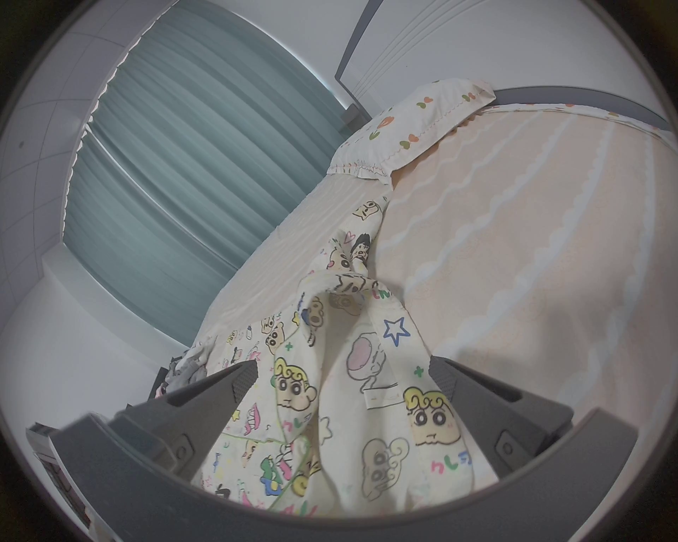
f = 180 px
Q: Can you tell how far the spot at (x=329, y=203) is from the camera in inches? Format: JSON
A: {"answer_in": 23.1}
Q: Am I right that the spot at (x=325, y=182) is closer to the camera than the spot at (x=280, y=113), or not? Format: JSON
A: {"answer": true}
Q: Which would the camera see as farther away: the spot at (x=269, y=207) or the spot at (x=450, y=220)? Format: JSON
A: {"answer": "spot at (x=269, y=207)"}
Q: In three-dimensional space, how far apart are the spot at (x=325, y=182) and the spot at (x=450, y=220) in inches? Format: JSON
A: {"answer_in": 33.0}
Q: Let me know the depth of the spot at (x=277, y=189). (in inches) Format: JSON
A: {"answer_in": 52.8}
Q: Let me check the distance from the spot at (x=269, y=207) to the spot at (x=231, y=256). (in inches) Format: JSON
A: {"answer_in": 23.0}
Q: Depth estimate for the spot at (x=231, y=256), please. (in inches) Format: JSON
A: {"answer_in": 60.4}
